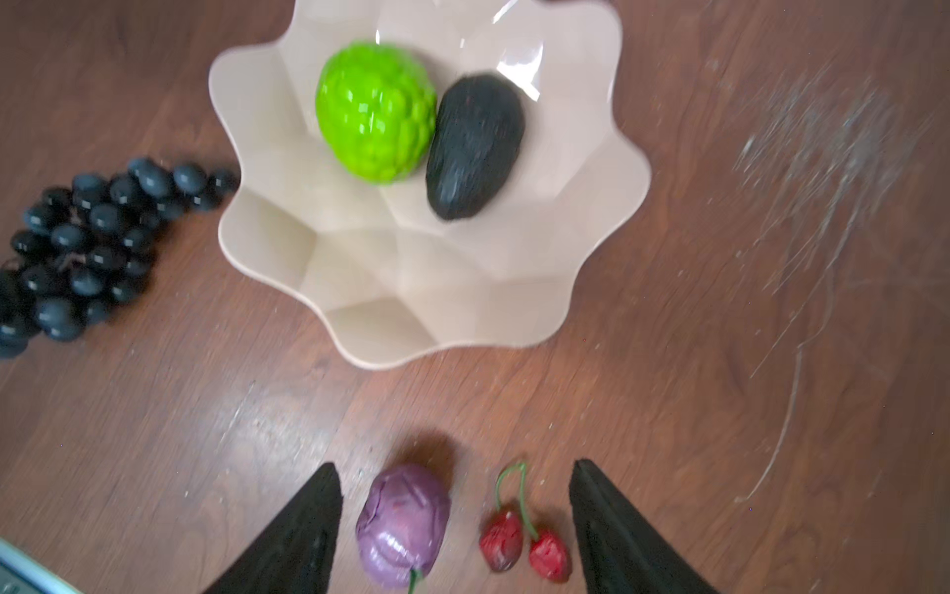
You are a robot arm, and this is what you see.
Once the picture is rotated 180 degrees, which would have the smaller top-origin y pixel value, the purple fruit @ column 403, row 516 or the lime-green ball?
the purple fruit
Would you agree or disagree that, from the camera's view, the lime-green ball is not on the gripper's left?
disagree
Which is nearer to bumping into the bottom border of the picture: the purple fruit @ column 403, row 516 or the black avocado?
the purple fruit
